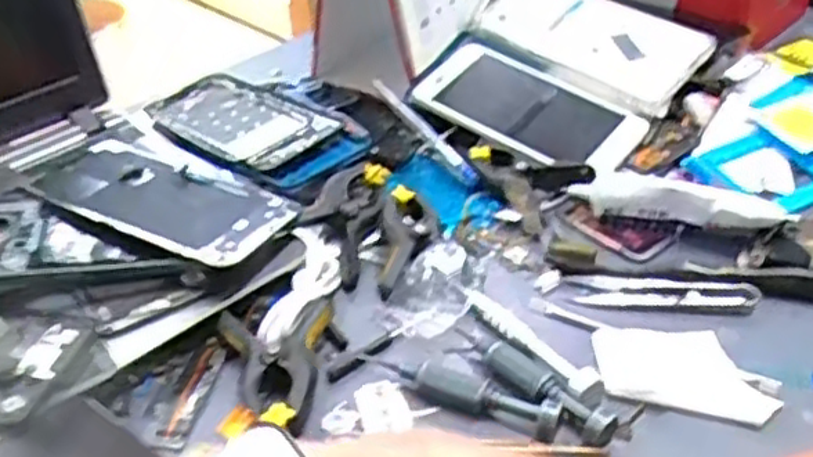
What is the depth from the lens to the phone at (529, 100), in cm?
62.2
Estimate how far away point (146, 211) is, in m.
0.516
